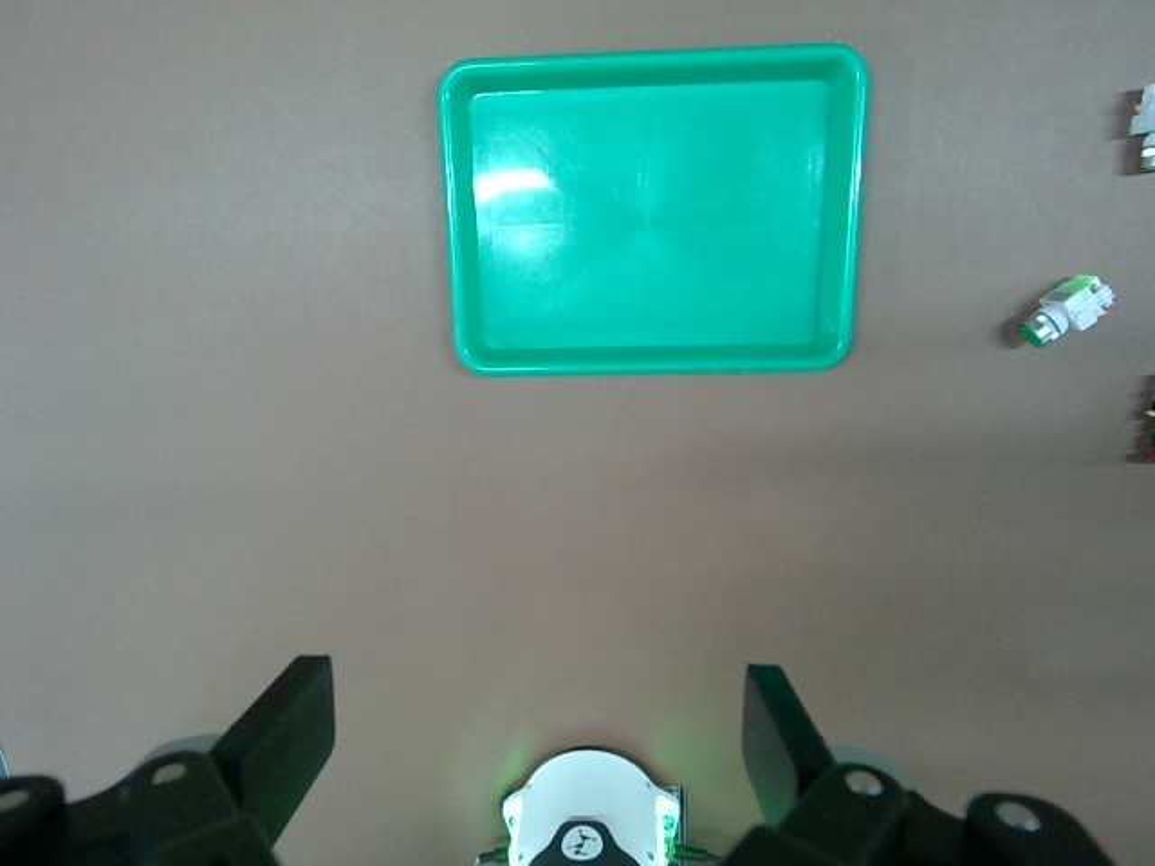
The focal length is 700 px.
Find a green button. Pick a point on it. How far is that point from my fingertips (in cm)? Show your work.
Where the fingertips would meet: pixel (539, 705), depth ≈ 16.4 cm
Green button: pixel (1063, 311), depth ≈ 56.3 cm
Forward = object depth − fingertip depth = 56.3 − 16.4 = 39.9 cm
Right of the fingertips ≈ 40.1 cm
Down from the fingertips ≈ -16.8 cm
Distance = √(forward² + right² + down²) = √(39.9² + 40.1² + (-16.8)²) = 59.0 cm
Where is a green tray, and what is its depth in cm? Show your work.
Pixel: (650, 210)
Edge pixels: (447, 219), (859, 206)
Size in the image = √((859 − 447)² + (219 − 206)²) = 412 px
True size ≈ 33.7 cm
Depth = focal length × true size ÷ size in the image = 700 × 33.7 ÷ 412 = 57.3 cm
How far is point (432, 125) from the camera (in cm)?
58.1
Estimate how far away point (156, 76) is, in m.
0.582
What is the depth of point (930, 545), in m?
0.655
